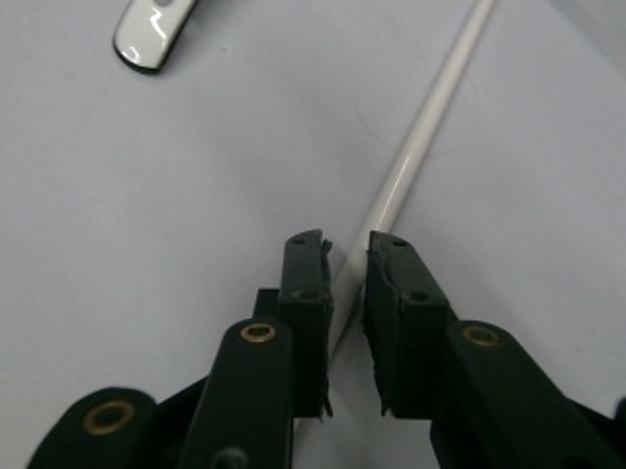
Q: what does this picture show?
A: a dark two-jaw gripper is positioned over a long, thin whitish rod on a pale surface, with the rounded end of a shiny, light-coloured object at the top left.
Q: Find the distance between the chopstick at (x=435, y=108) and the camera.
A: Roughly 129 mm
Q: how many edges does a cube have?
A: a cube has 12 edges.
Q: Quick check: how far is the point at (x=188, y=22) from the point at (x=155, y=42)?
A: Roughly 18 mm
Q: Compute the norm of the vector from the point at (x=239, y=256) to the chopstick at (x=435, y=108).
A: Roughly 74 mm
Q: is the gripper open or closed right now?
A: it's partly open, with a narrow gap between the jaws.
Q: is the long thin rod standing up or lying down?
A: lying down
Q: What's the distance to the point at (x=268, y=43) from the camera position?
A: Roughly 129 mm
